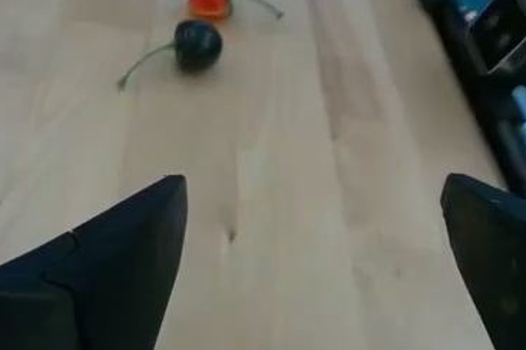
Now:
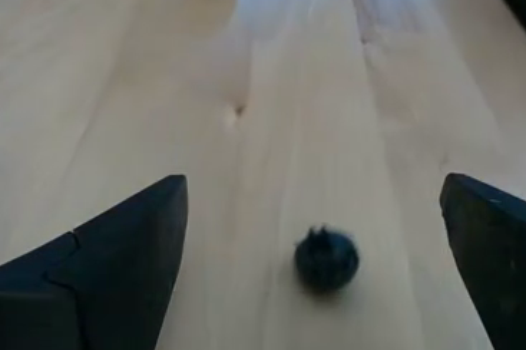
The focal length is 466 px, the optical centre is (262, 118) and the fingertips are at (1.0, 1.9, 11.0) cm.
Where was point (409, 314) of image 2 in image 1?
out of view
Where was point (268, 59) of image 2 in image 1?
[253, 171]
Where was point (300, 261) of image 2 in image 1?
out of view
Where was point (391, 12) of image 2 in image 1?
[356, 94]
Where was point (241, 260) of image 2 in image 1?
out of view
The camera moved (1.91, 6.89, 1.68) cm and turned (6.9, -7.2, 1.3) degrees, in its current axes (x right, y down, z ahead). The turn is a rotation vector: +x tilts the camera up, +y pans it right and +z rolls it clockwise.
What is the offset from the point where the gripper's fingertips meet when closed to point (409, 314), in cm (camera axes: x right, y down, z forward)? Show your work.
Match in image 1: out of view, so can't triangulate
Depth ≈ 11.4 cm
Right of the camera = (x - centre x) · depth / focal length = (409 - 262) · 11.4 / 466 = 3.6 cm
Down from the camera = (y - centre y) · depth / focal length = (314 - 118) · 11.4 / 466 = 4.8 cm
From the fingertips = (right, down, depth) - fingertips = (3.6, 4.8, 11.4) - (1.0, 1.9, 11.0) = (2.6, 2.9, 0.4) cm
Between the fingers? no
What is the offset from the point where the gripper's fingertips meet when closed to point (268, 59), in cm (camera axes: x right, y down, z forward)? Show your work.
Match in image 1: (253, 171)
Lens distortion: small
With the camera's turn undone = (253, 171) rotated by (-6.9, 7.2, -1.3) degrees = (314, 229)
Shift in y = 229 - 59 = 170 px
Pixels from centre = 229 - 118 = 111 px
Depth = (focal length · move down - pixels from centre · move ahead) / shift = (466 · 6.89 - 111 · 1.68) / 170 = (3210.74 - 186.48) / 170 = 3024.26 / 170 = 17.8 cm
Right of the camera = (x - centre x) · depth / focal length = (268 - 262) · 17.8 / 466 = 0.2 cm
Down from the camera = (y - centre y) · depth / focal length = (59 - 118) · 17.8 / 466 = -2.3 cm
From the fingertips = (right, down, depth) - fingertips = (0.2, -2.3, 17.8) - (1.0, 1.9, 11.0) = (-0.8, -4.2, 6.8) cm
Between the fingers? no
